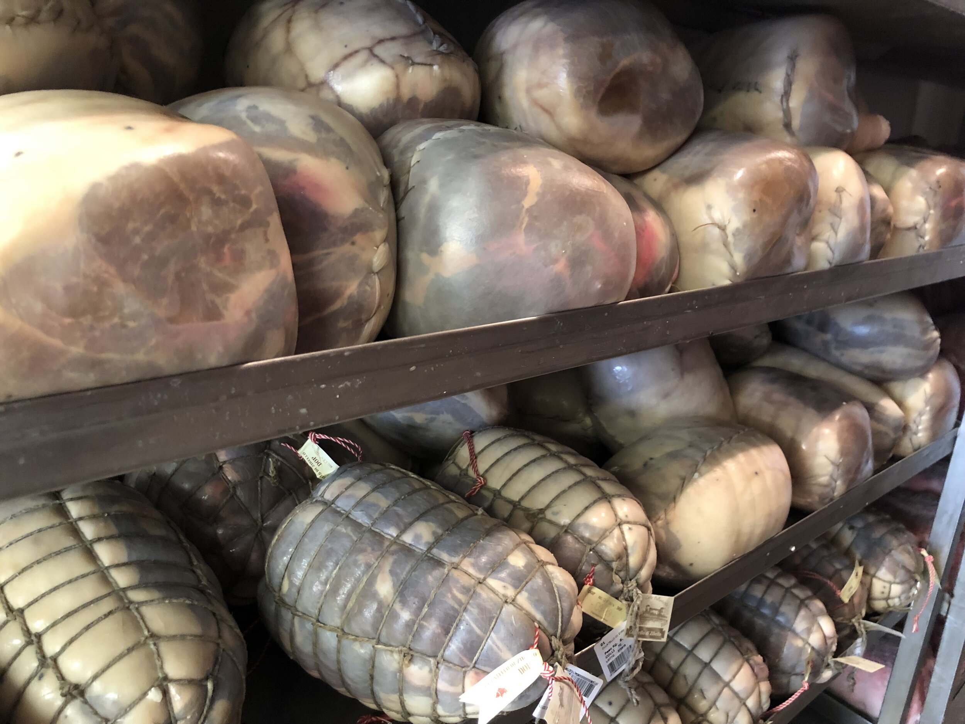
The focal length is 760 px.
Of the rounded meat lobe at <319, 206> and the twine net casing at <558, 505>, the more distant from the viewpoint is the twine net casing.
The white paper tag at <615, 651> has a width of 3.6 cm.
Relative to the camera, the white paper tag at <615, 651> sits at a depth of 69.6 cm.
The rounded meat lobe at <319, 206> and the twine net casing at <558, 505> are 34.3 cm apart.
